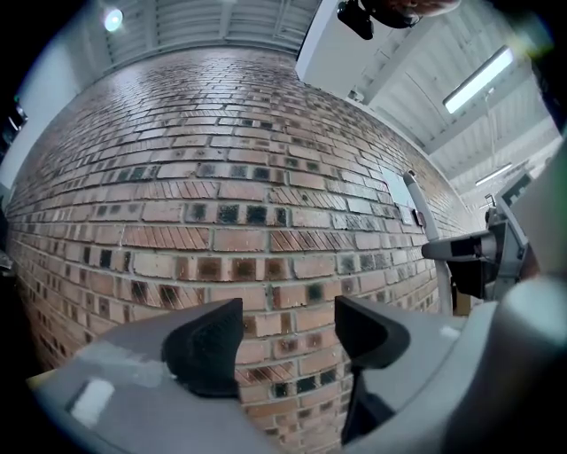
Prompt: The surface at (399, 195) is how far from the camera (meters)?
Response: It's 0.531 m away.

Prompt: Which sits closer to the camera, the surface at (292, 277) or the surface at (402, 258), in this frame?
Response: Should be the surface at (292, 277).

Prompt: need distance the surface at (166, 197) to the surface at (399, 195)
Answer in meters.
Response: They're about 0.888 m apart.

